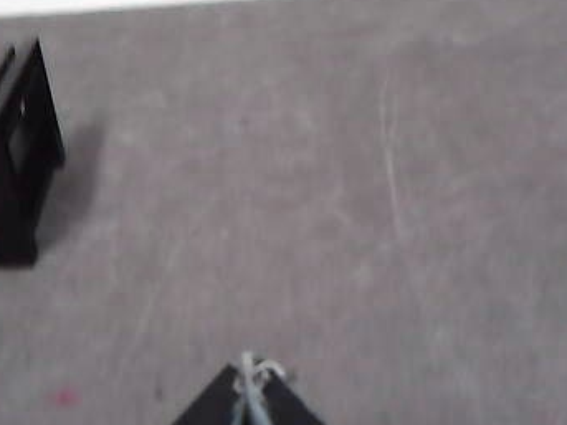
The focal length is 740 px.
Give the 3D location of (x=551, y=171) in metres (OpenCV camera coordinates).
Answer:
(0.150, -0.023, 0.426)

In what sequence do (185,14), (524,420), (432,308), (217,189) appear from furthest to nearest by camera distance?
(185,14) → (217,189) → (432,308) → (524,420)

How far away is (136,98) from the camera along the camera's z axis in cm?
53.8

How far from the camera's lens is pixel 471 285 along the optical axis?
34.2 centimetres

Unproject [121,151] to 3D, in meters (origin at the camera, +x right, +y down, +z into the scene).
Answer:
(-0.102, -0.039, 0.467)

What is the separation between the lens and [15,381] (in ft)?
0.972

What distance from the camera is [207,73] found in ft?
1.881

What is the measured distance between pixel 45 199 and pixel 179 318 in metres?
0.139

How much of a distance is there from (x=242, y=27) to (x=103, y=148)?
9.46 inches

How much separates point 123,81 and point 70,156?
0.386 ft

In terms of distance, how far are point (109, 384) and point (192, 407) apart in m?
0.199

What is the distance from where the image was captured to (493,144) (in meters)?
0.457

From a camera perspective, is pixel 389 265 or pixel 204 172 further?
pixel 204 172

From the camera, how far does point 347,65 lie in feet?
1.888

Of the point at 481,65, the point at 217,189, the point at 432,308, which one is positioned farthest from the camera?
the point at 481,65

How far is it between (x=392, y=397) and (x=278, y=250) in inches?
4.31

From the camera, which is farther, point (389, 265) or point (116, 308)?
point (389, 265)

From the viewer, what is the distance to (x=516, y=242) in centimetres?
36.9

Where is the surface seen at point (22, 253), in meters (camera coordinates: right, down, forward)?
(-0.128, 0.020, 0.361)

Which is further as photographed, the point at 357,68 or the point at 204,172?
the point at 357,68

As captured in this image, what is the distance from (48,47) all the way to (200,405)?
58.5 centimetres

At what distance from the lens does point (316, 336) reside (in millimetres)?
315

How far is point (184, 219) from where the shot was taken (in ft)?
1.304
